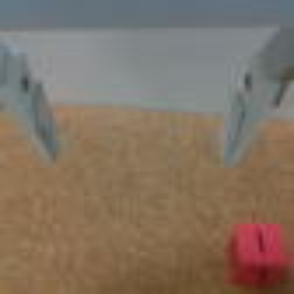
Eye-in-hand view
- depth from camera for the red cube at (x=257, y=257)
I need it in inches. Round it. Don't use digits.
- eleven inches
